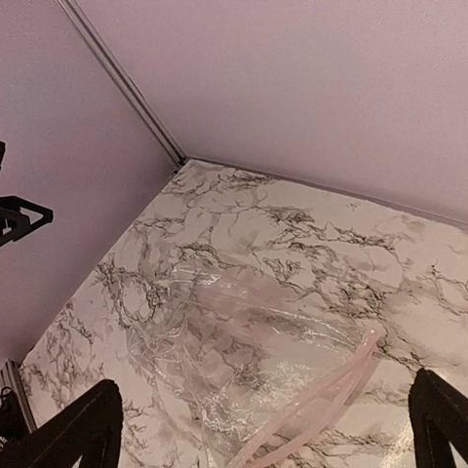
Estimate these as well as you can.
> Along the gripper's pointing direction, how far is the fingertip plane from the bag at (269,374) in mm? No need to be exact. Format: JSON
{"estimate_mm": 223}
> Would a move to the left bring the gripper in line with the bag? Format: JSON
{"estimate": false}
